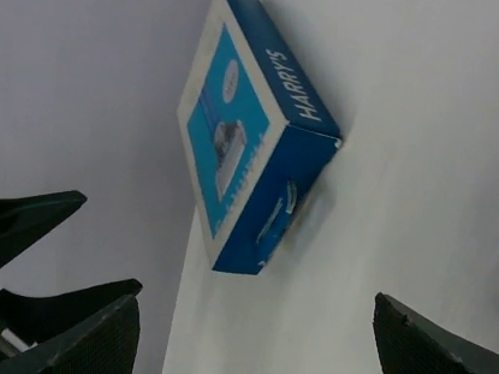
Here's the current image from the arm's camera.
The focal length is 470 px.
How far off is the blue-and-white box located at column 259, row 131 from whoever took this picture? I need it in millimeters. Digits only. -> 251
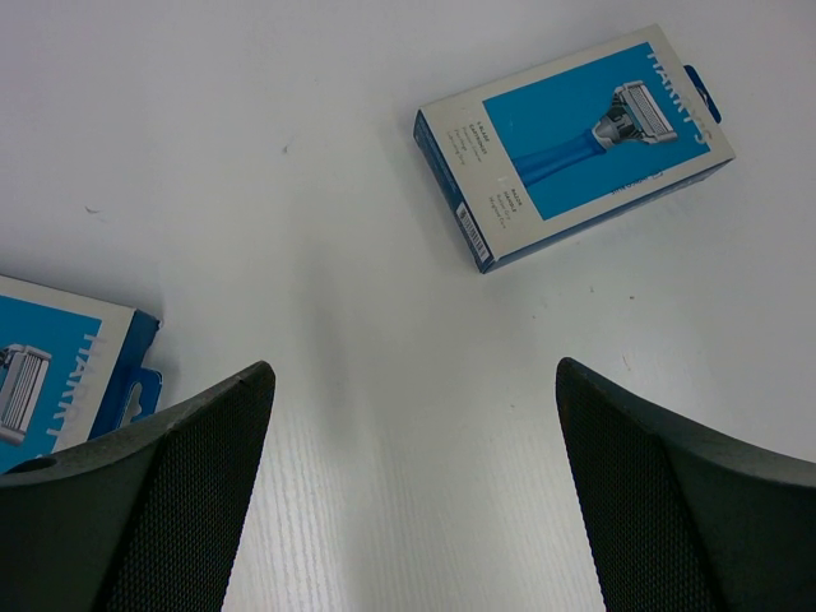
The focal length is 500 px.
How far off is the box located at column 551, row 149 from whoever took this picture? I need it in millimeters. Digits only. -> 323
